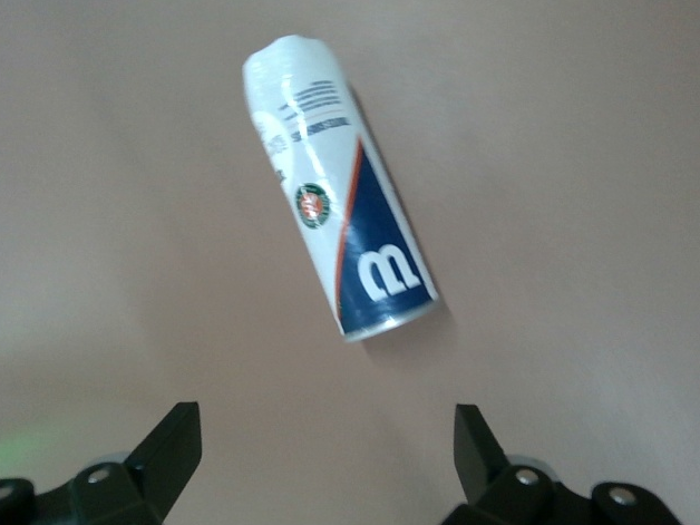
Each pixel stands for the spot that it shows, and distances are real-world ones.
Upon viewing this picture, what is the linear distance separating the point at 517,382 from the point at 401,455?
0.367 feet

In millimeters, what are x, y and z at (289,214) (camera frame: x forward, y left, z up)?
(371, 52, 41)

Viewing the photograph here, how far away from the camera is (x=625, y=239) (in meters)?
0.302

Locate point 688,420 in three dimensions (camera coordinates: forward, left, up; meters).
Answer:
(0.296, -0.236, -0.111)

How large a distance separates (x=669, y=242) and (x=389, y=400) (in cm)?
23.6

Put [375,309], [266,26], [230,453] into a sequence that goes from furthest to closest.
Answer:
[230,453] → [266,26] → [375,309]

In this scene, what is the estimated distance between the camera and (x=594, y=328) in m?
0.310

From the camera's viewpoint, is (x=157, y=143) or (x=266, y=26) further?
(x=157, y=143)

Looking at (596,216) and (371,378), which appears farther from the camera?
(371,378)

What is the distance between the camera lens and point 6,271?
1.519 ft

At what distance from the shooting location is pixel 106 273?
16.80 inches

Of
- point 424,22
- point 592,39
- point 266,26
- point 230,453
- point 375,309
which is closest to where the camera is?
point 375,309

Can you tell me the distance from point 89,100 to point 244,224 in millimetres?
207

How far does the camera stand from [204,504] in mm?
409

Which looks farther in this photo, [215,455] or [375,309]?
[215,455]

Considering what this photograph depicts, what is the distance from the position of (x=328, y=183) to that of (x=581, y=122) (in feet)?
0.615

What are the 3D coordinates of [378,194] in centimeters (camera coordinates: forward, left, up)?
(28.3, -1.9, 4.4)

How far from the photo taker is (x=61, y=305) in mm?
444

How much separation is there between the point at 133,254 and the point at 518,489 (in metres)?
0.408

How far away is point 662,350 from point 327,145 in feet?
0.896

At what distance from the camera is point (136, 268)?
16.40 inches

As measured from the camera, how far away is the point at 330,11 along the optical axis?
35.2 cm

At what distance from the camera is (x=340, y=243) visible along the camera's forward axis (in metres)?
0.277
